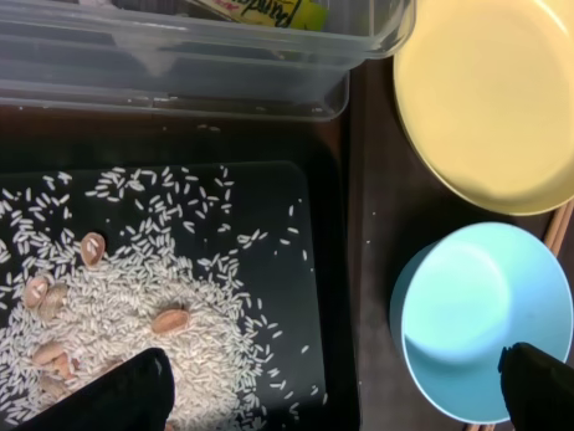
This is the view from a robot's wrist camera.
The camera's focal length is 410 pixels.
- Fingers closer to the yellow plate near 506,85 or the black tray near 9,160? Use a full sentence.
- Of the black tray near 9,160 and the yellow plate near 506,85, the manipulator's fingertips sit nearer to the black tray.
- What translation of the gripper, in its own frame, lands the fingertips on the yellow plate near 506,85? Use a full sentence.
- The hand-frame displacement from the fingertips to the yellow plate near 506,85 is 130 mm to the right, 33 mm up and 247 mm forward.
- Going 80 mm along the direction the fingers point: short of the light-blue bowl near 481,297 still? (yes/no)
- Yes
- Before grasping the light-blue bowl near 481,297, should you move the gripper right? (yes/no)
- Yes
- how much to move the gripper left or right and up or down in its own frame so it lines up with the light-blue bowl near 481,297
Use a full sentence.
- The in-plane displacement from the gripper axis to the light-blue bowl near 481,297 amounts to 106 mm to the right and 102 mm down.
